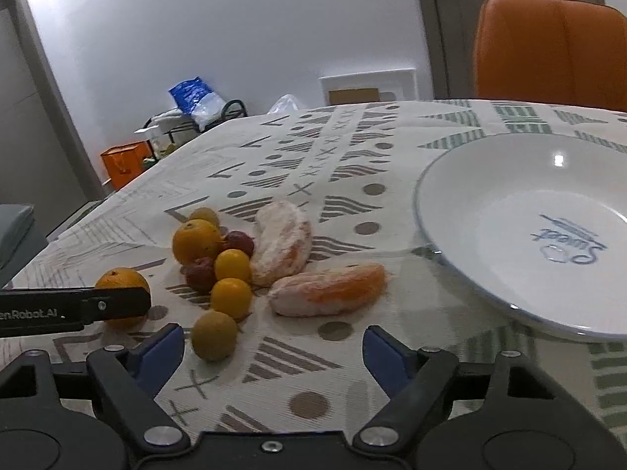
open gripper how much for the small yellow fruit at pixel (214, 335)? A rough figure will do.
Roughly 3 cm.
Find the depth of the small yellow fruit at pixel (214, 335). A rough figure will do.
The depth is 19 cm.
